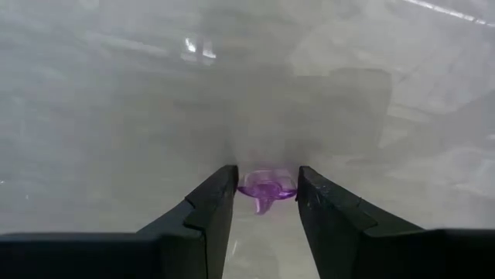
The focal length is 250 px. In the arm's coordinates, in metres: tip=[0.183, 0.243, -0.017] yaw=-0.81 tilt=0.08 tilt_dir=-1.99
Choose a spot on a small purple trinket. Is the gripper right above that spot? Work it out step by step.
Small purple trinket: at (268, 185)
Going straight down, the gripper lands at: (270, 180)
Gap right in the image ≈ -0.001 m
Gap up in the image ≈ -0.001 m
Image right, in the arm's axes = (cos(yaw), sin(yaw)) = (cos(-0.81), sin(-0.81)) = (0.689, -0.724)
Image up, in the arm's axes = (-sin(yaw), cos(yaw)) = (0.724, 0.689)
Move = gap right × image right + gap up × image up = -0.001 × (0.689, -0.724) + (-0.001) × (0.724, 0.689) = (-0.001, 0.000) m
New position = tip + move = (0.183, 0.243) + (-0.001, 0.000) = (0.182, 0.243) m
Length of the move = √((-0.001)² + 0.000²) = 0.001 m
Lined up (within 0.02 m)? 0.001 < 0.02, so yes
